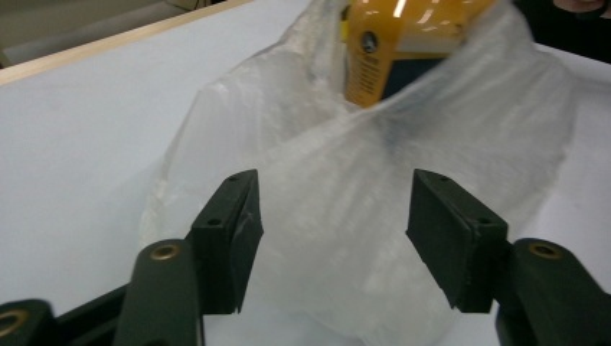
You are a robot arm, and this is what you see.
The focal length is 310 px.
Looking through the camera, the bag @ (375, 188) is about 23.6 centimetres away.
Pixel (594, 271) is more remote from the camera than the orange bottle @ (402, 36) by 6.6 centimetres.
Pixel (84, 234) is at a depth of 19.5 centimetres.
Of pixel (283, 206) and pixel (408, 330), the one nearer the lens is pixel (408, 330).
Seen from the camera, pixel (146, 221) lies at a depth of 20.5 centimetres.
